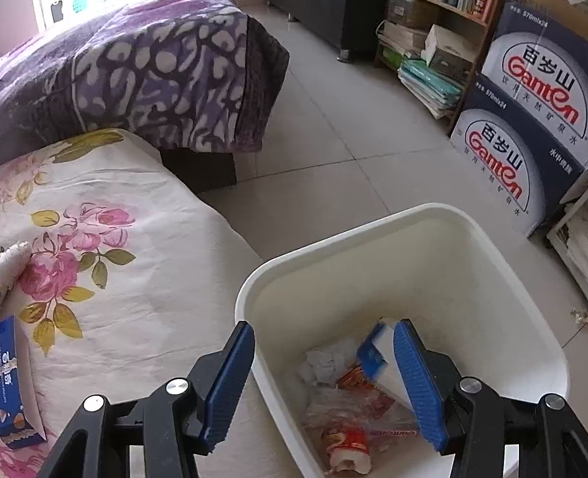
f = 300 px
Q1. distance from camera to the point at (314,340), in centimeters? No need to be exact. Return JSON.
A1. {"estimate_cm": 33}

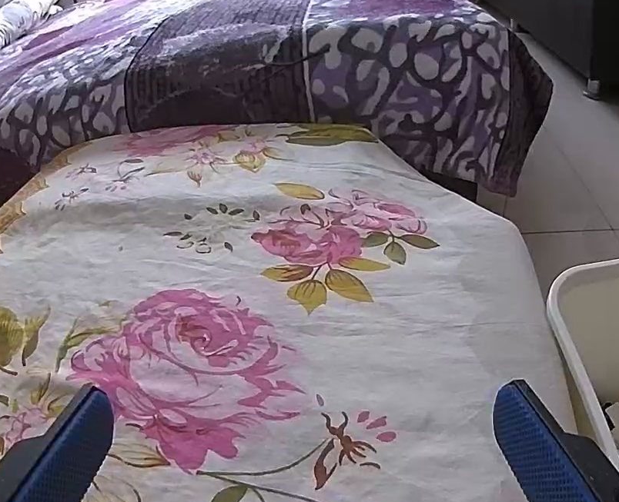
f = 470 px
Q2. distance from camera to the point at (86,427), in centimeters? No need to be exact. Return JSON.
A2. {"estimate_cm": 9}

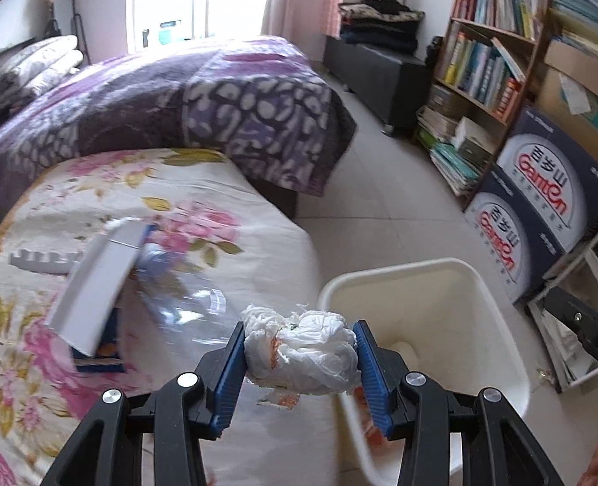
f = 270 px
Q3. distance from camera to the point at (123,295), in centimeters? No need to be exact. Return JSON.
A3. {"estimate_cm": 21}

